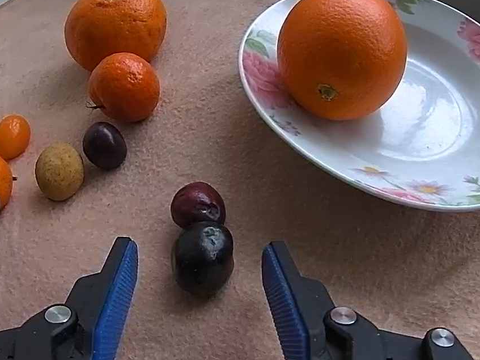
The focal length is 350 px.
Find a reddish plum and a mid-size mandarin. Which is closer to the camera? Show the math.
Reddish plum: pixel (196, 203), depth ≈ 13.9 cm
Mid-size mandarin: pixel (125, 87), depth ≈ 17.5 cm
Compare the depths: 13.9 < 17.5
Answer: reddish plum
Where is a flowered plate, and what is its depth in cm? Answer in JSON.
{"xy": [476, 119], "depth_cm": 14.8}
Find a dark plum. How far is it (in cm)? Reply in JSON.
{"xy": [202, 263], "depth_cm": 11.9}
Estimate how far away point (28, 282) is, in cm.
14.4
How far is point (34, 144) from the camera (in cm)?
20.8
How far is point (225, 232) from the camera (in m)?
0.13
